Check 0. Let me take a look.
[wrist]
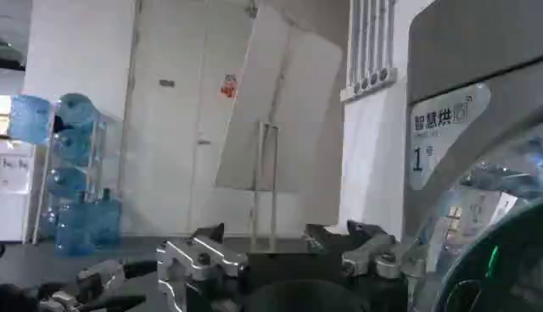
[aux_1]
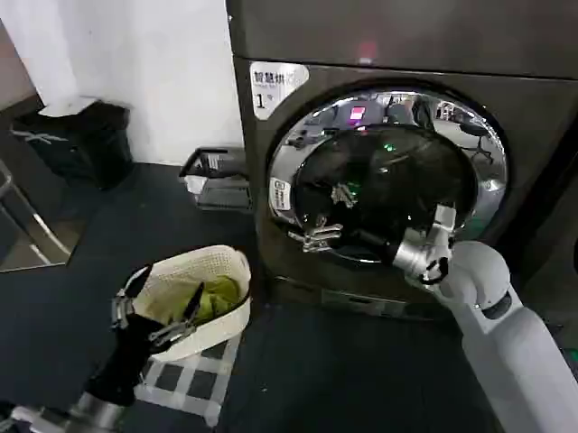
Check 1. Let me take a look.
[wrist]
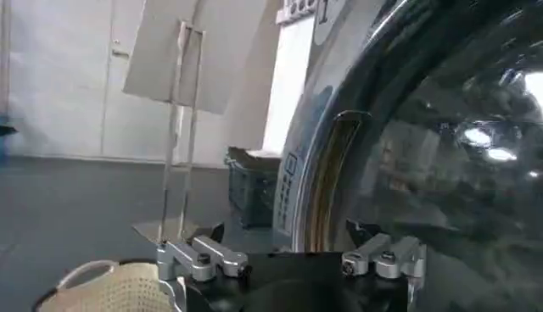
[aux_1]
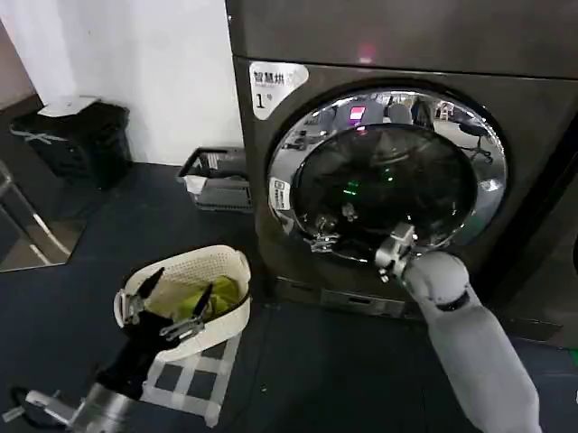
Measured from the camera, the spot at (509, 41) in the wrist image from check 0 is 31 cm away.
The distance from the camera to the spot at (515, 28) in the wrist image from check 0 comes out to 31 cm.
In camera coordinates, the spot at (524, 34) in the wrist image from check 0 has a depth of 30 cm.
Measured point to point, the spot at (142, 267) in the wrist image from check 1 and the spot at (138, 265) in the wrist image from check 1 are 1 cm apart.
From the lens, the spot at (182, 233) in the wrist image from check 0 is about 233 cm away.
